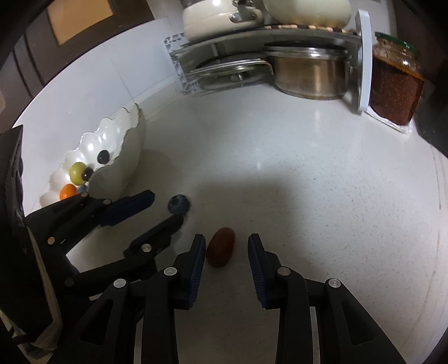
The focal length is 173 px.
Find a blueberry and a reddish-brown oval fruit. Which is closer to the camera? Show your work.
Blueberry: pixel (179, 205), depth ≈ 15.9 cm
Reddish-brown oval fruit: pixel (220, 251), depth ≈ 12.2 cm
Compare the depths: 12.2 < 15.9
Closer to the camera: reddish-brown oval fruit
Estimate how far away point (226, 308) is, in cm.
10.6
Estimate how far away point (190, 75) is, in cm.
27.9
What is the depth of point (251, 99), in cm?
28.1
